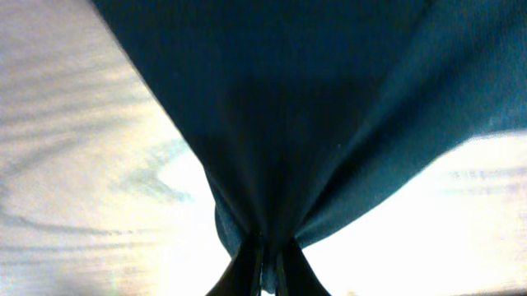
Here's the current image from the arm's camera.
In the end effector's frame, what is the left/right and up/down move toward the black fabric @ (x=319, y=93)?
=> It's 2.5 cm to the right and 4.1 cm up in the gripper's frame.
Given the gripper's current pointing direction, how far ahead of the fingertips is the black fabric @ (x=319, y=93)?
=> 5.2 cm along the approach axis.
